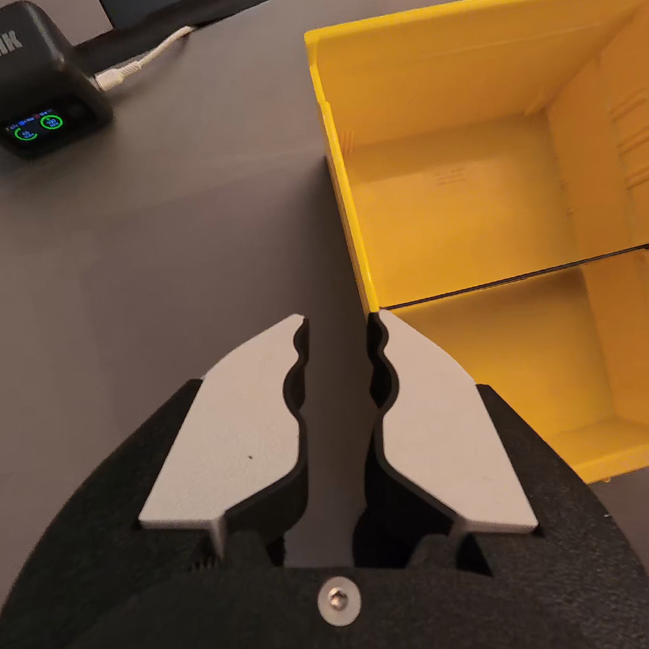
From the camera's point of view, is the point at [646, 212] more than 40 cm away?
Nope.

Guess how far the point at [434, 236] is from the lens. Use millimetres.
293 mm.

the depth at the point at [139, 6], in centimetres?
29.7 cm.

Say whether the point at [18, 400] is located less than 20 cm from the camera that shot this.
Nope.

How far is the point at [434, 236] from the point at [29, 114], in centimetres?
28.3 cm.

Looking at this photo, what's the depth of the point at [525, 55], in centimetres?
23.5 cm.

